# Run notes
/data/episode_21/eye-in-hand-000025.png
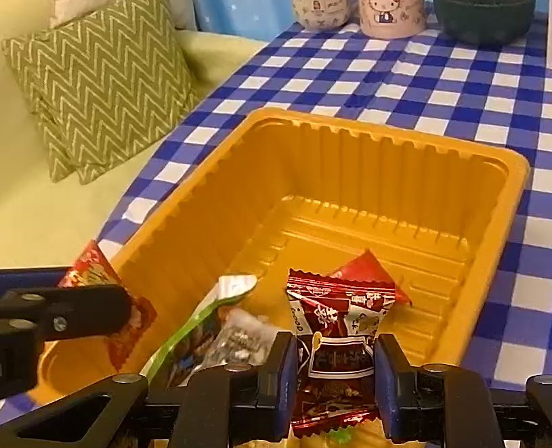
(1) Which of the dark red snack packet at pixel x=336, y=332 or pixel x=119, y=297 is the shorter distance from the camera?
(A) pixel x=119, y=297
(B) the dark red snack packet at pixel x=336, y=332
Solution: B
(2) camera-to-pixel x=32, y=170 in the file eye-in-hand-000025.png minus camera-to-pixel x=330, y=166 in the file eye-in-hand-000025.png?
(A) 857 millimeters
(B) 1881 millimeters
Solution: A
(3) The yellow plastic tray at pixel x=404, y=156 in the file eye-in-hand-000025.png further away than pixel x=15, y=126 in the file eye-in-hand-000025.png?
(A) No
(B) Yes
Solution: A
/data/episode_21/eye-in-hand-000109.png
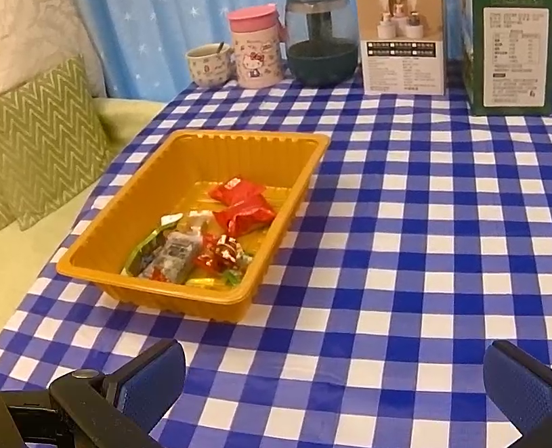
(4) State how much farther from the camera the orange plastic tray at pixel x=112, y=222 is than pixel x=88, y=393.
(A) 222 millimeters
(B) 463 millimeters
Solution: B
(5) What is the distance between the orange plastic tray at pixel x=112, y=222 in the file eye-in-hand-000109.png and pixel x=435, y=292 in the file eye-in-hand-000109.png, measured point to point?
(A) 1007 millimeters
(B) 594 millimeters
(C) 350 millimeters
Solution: C
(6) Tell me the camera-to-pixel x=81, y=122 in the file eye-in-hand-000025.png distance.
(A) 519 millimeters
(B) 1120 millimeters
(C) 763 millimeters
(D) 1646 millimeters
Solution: B
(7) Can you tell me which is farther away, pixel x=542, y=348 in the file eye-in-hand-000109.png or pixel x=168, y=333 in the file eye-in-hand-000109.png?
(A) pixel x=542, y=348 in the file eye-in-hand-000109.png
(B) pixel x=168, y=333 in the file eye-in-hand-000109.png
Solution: B
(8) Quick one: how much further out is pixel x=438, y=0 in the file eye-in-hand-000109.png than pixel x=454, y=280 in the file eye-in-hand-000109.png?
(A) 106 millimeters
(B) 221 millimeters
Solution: B
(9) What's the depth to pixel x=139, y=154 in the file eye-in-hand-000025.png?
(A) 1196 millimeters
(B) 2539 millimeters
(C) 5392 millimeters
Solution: A
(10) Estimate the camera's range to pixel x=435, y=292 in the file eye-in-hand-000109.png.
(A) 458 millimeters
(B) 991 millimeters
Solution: A
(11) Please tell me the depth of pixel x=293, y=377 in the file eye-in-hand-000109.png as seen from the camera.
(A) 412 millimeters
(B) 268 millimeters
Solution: A
